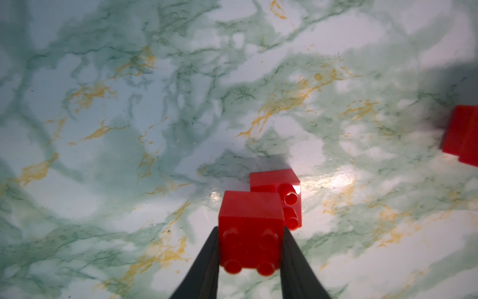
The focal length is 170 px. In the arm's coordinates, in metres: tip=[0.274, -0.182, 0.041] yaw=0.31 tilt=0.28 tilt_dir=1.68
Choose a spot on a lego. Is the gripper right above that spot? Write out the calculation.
Lego: at (251, 214)
Where the gripper would land: (246, 235)
Error right in the image ≈ 0.001 m
Error up in the image ≈ 0.017 m
Image right, in the arm's axes = (cos(yaw), sin(yaw)) = (cos(0.31), sin(0.31)) = (0.952, 0.305)
Image up, in the arm's axes = (-sin(yaw), cos(yaw)) = (-0.305, 0.952)
Move = error right × image right + error up × image up = 0.001 × (0.952, 0.305) + 0.017 × (-0.305, 0.952) = (-0.004, 0.016) m
Goal = tip + move = (0.274, -0.182) + (-0.004, 0.016) = (0.270, -0.166) m
Length of the move = √((-0.004)² + 0.016²) = 0.016 m
Lined up (within 0.02 m)? 0.016 < 0.02, so yes
